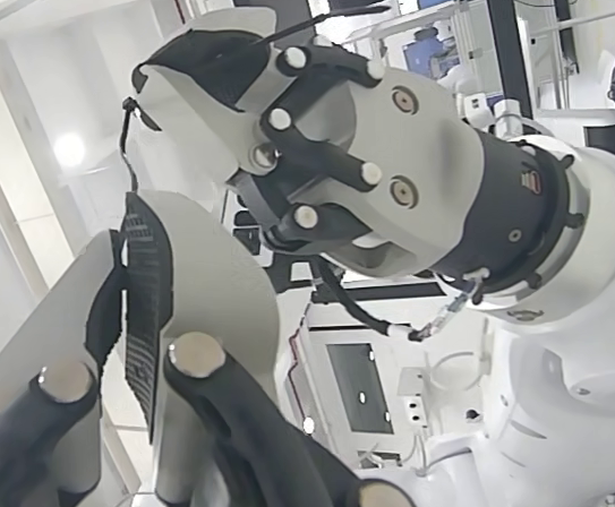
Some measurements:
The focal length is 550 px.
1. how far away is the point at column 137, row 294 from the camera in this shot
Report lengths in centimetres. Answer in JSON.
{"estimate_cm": 10.6}
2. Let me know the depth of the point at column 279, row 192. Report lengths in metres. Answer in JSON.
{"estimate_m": 0.182}
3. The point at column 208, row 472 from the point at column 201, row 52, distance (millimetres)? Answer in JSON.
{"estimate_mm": 127}
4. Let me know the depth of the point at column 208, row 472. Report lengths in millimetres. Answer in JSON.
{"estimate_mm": 84}
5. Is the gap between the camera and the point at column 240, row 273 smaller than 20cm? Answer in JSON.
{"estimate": true}
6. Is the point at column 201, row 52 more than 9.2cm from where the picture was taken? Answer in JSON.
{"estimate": true}
